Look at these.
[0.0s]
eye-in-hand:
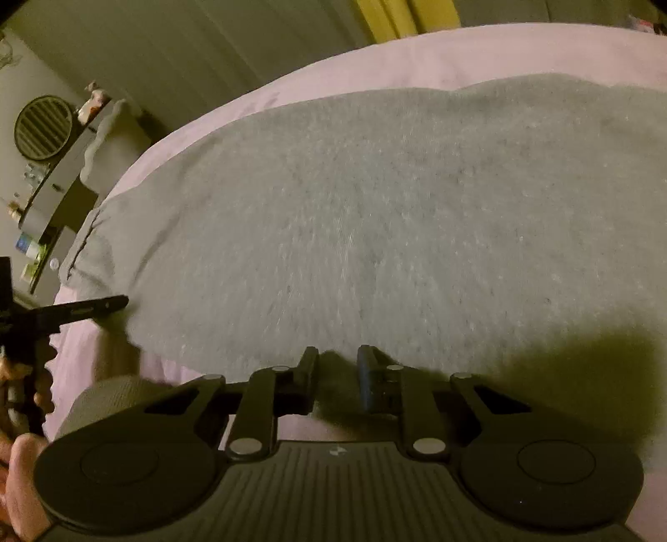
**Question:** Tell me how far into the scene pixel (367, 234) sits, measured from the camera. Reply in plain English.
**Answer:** The camera depth at pixel (367, 234) is 0.150 m.

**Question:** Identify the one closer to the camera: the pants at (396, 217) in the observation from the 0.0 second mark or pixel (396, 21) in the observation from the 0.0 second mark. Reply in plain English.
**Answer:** Between the pants at (396, 217) in the observation from the 0.0 second mark and pixel (396, 21) in the observation from the 0.0 second mark, the one more in the foreground is the pants at (396, 217) in the observation from the 0.0 second mark.

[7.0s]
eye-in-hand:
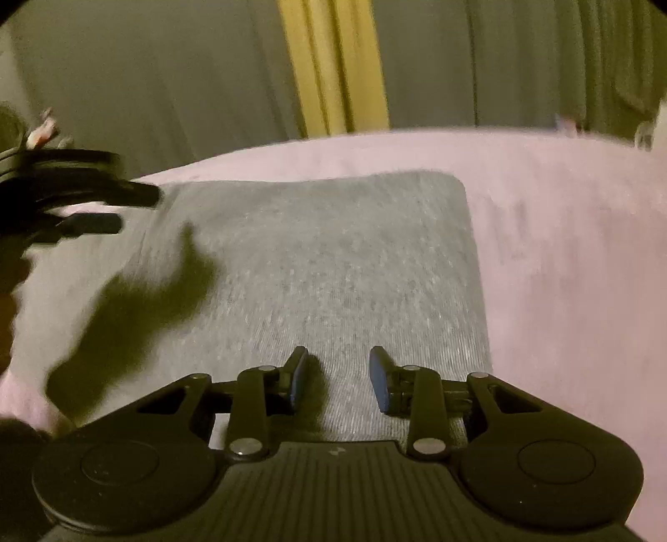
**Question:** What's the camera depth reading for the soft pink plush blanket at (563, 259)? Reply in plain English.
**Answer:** Relative to the camera, the soft pink plush blanket at (563, 259) sits at a depth of 0.182 m.

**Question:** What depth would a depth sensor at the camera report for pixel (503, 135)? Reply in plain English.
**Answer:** From the viewpoint of this photo, pixel (503, 135) is 0.341 m away.

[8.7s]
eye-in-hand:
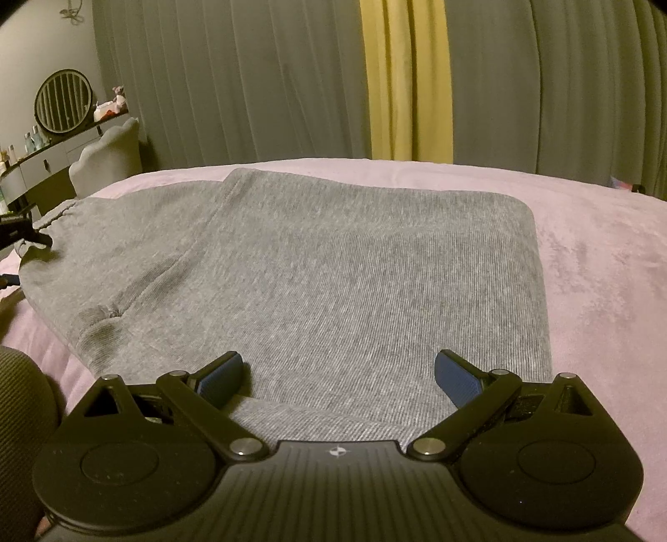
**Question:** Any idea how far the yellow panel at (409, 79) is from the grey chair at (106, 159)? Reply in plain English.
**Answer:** In the real scene, the yellow panel at (409, 79) and the grey chair at (106, 159) are separated by 1.475 m, point to point.

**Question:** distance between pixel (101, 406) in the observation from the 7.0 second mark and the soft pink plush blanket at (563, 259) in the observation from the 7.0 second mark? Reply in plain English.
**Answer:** The Euclidean distance from pixel (101, 406) in the observation from the 7.0 second mark to the soft pink plush blanket at (563, 259) in the observation from the 7.0 second mark measures 0.347 m.

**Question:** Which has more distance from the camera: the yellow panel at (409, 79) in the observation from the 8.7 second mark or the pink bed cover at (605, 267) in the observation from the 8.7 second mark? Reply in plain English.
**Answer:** Comparing how far the pink bed cover at (605, 267) in the observation from the 8.7 second mark and the yellow panel at (409, 79) in the observation from the 8.7 second mark are from the camera, the farther is the yellow panel.

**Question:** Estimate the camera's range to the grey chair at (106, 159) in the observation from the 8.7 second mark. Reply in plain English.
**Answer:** The grey chair at (106, 159) in the observation from the 8.7 second mark appears at a camera distance of 1.186 m.

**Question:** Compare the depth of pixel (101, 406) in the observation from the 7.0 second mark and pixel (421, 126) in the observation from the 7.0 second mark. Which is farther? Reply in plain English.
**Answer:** When pixel (101, 406) in the observation from the 7.0 second mark and pixel (421, 126) in the observation from the 7.0 second mark are compared by camera distance, the farther is pixel (421, 126) in the observation from the 7.0 second mark.

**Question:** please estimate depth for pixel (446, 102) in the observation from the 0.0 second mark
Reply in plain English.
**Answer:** The range from the camera to pixel (446, 102) in the observation from the 0.0 second mark is 0.152 m.

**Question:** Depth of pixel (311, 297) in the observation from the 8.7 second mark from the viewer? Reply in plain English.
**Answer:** Relative to the camera, pixel (311, 297) in the observation from the 8.7 second mark sits at a depth of 0.204 m.

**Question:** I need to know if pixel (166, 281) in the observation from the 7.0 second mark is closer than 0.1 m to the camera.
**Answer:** no

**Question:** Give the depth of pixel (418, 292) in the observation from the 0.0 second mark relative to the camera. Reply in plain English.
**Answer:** The camera is separated from pixel (418, 292) in the observation from the 0.0 second mark by 0.128 m.

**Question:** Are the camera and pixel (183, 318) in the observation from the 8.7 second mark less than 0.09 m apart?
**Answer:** no

